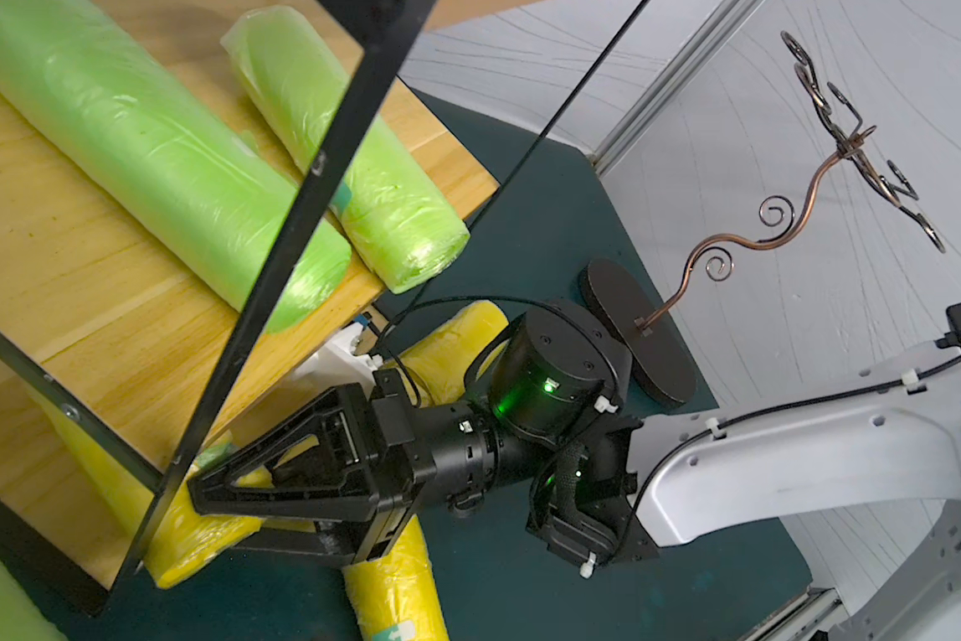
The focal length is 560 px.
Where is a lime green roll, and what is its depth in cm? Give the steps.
Position in the image: (38, 41)
Opposite edges: (86, 172), (172, 76)
Span in the image = sqrt((172 - 86)**2 + (172 - 76)**2) = 129 px
Real span ~ 4.6 cm
Distance from the camera = focal length * real span / span in the image = 560 * 4.6 / 129 = 20.0 cm
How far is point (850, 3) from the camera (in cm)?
74.4
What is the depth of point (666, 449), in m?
0.331
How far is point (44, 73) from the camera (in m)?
0.195
